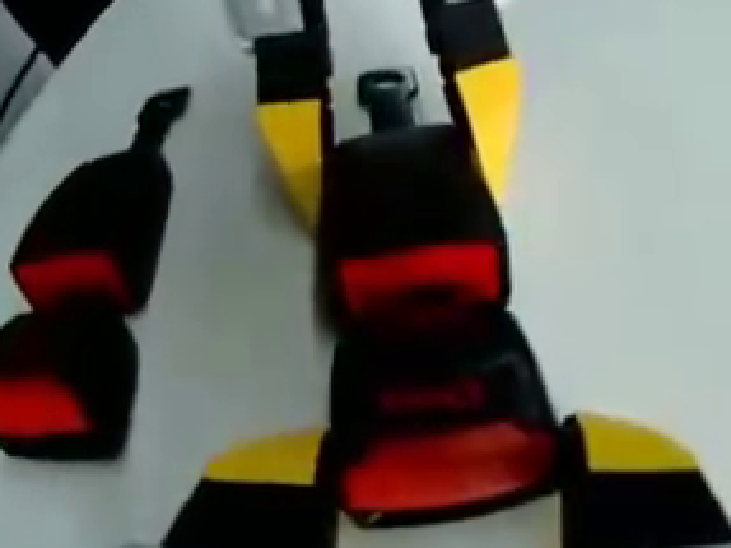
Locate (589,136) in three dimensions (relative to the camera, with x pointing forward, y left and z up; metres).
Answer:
(0.202, -0.092, 0.055)

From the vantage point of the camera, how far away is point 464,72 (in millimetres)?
158

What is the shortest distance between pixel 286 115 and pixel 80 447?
0.118 metres

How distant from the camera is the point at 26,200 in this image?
0.242 metres

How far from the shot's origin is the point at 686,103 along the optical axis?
20.7cm

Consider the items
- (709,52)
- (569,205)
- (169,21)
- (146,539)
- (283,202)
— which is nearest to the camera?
(146,539)

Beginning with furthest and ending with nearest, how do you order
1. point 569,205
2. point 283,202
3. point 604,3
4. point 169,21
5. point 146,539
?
point 169,21 > point 604,3 > point 283,202 > point 569,205 > point 146,539

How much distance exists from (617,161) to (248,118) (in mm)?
170

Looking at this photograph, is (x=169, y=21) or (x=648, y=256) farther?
(x=169, y=21)

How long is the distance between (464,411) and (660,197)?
0.121 m

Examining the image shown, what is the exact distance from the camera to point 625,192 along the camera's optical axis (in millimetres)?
178

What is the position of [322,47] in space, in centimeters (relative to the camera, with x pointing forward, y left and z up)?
(15.9, 1.5, 7.1)

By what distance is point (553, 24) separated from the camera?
0.272 meters

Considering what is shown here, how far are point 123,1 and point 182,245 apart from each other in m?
0.402

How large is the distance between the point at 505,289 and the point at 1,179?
28.5cm

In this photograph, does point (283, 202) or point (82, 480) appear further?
point (283, 202)

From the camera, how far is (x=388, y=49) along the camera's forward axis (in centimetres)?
27.6

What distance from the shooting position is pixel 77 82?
33.0 centimetres

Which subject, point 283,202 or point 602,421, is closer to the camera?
point 602,421

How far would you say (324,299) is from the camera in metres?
0.170

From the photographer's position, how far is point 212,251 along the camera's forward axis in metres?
0.193

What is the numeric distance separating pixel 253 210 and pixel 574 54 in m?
0.179

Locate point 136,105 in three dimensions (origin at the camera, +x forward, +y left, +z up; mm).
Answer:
(284, 136, 92)
